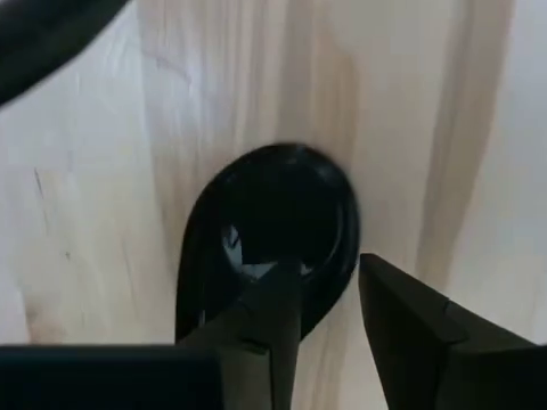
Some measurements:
Input: Which is further off, the spot at pixel (80, 255) or the glossy black mini plate at (275, 227)?
Output: spot at pixel (80, 255)
Input: Camera-wise, the spot at pixel (172, 306) or the spot at pixel (276, 331), which is closer?
Output: spot at pixel (276, 331)
Input: Say the depth of the spot at pixel (401, 129). Report lengths in centimeters.
Output: 11.2
Input: Determine whether the spot at pixel (140, 80) is positioned at a distance of less than 30 centimeters from the camera. Reply YES or NO.
Output: YES
Input: How far away does the spot at pixel (84, 132) sit from the point where this was shot? Report lengths in centimeters.
Output: 12.1
Input: Report the depth value at the spot at pixel (204, 205). Report lengths in centimeters.
Output: 11.0
